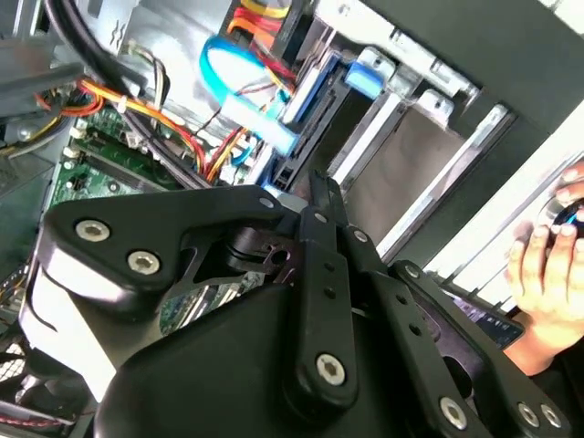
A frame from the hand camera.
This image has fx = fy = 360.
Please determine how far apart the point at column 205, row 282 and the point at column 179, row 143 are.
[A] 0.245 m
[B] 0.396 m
A
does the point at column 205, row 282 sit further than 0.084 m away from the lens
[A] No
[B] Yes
B
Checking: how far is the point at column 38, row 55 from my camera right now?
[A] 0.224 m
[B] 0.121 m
A
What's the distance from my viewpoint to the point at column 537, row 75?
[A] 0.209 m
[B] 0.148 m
B
